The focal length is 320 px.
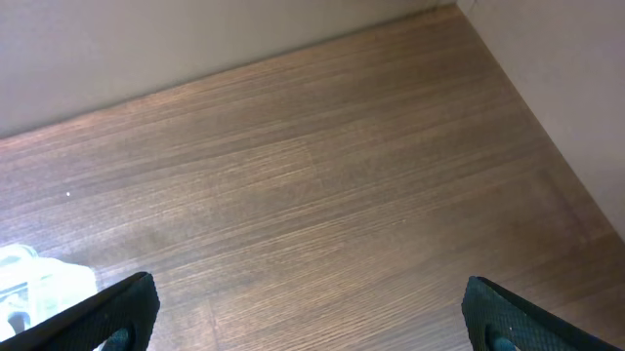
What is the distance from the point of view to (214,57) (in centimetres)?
42.7

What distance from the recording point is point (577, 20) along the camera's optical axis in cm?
36.0

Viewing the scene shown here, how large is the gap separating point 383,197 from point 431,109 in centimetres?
15.0

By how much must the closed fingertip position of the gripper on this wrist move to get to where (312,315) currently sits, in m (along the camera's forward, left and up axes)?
(0.253, -0.004, -0.121)

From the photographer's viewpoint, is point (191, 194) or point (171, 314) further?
point (191, 194)

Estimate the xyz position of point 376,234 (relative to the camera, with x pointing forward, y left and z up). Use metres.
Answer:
(0.381, -0.080, -0.072)

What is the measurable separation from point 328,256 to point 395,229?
0.089 meters

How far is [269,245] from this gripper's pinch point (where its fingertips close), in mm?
287

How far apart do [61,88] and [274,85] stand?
263mm

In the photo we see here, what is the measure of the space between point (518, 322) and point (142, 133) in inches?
17.63

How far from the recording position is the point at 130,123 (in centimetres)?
42.2

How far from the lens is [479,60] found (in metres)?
0.474

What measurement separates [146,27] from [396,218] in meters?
0.364

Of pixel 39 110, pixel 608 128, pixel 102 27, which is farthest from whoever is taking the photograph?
pixel 39 110

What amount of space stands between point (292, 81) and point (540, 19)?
0.328m

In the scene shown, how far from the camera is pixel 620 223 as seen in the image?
0.386 m

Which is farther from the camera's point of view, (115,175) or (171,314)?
(115,175)

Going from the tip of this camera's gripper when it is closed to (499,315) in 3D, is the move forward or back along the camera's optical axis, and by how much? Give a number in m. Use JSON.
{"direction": "back", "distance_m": 0.018}

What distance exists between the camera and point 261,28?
414 millimetres

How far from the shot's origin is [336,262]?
0.368 meters

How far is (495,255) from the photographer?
1.234 ft

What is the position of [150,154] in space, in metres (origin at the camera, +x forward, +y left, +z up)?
(0.408, 0.205, 0.026)

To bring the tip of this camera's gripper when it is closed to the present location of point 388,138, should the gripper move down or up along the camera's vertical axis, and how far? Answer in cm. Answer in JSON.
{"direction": "up", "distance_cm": 8.2}

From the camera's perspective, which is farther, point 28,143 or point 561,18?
point 28,143

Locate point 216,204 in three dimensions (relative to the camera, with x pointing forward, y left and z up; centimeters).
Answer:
(38.8, 11.4, -3.7)

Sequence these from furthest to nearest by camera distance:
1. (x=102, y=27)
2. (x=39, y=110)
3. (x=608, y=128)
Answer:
(x=39, y=110) → (x=608, y=128) → (x=102, y=27)

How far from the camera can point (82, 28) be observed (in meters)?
0.323
